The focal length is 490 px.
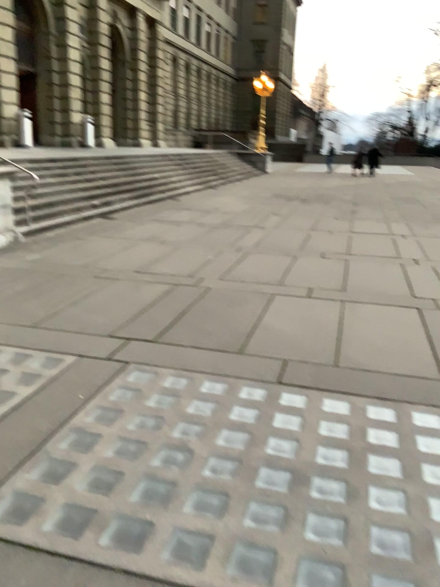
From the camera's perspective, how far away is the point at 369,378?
135 inches

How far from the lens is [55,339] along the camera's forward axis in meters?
4.00

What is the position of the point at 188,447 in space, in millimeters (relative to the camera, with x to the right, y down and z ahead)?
(-168, 864, 2643)

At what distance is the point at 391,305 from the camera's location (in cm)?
491

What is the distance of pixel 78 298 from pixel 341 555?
3.67 m

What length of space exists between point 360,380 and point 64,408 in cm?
196

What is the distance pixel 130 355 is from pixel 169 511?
5.59ft

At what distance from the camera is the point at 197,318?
4527mm

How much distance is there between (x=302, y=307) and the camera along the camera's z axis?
4.86 m

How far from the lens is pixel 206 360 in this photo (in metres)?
3.71

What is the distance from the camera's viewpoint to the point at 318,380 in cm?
339

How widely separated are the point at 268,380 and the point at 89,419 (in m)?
1.21

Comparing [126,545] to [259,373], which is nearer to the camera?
[126,545]

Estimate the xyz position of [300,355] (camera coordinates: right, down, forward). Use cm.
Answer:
(63, 53, 382)

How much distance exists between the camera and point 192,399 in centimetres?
313

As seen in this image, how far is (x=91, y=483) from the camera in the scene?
2.34m

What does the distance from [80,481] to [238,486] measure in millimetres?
760

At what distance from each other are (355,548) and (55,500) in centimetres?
133

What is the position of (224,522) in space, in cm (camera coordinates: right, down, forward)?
(2, 102, 212)
